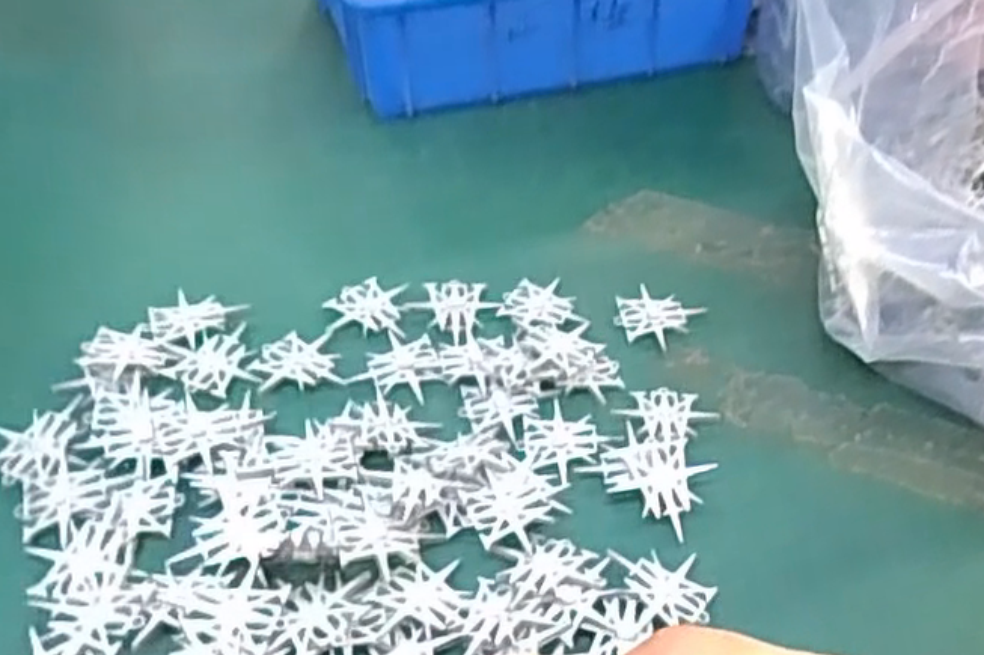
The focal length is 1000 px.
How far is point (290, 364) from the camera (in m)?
0.409
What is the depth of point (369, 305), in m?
0.434
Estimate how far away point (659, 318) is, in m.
0.445
